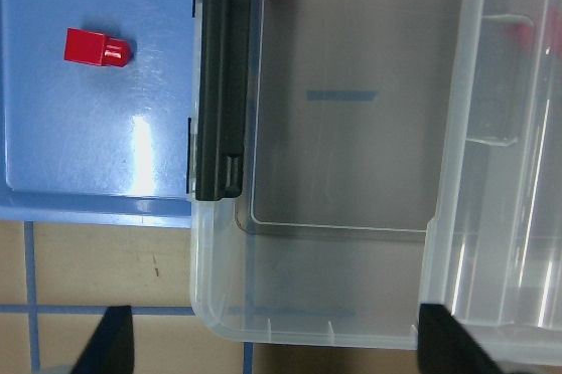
1. What's the lateral misalignment of the blue tray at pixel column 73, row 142 relative to the jaws? Tell me briefly.
About 18.9 cm left, I think.
2. Approach-axis distance from fingertips to the blue tray, please. Tell me briefly.
That'd be 33.0 cm.
